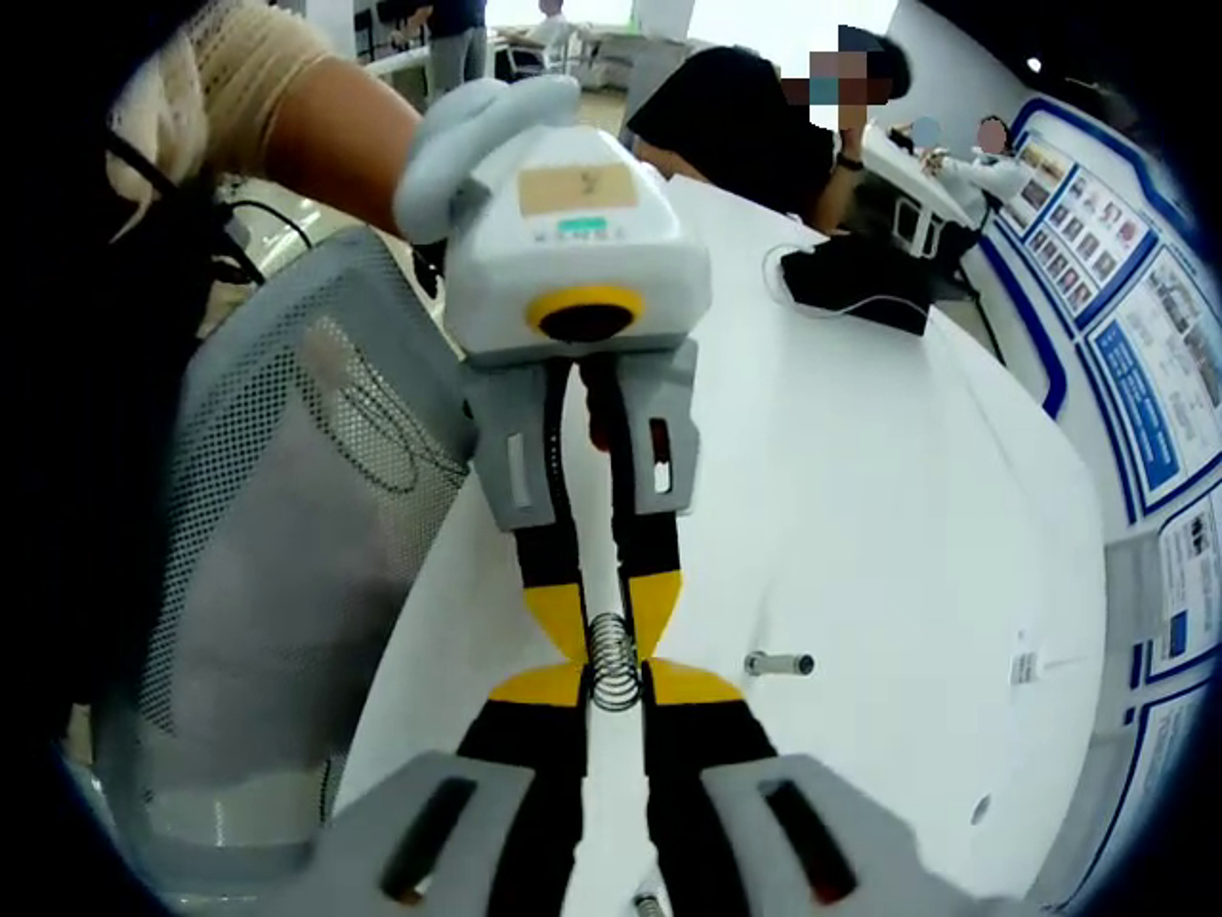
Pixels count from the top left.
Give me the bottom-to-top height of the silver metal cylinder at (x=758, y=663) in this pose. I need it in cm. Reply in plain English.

I'd say 5.9 cm.

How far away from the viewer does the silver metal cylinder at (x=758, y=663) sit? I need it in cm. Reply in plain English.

Roughly 21.6 cm.

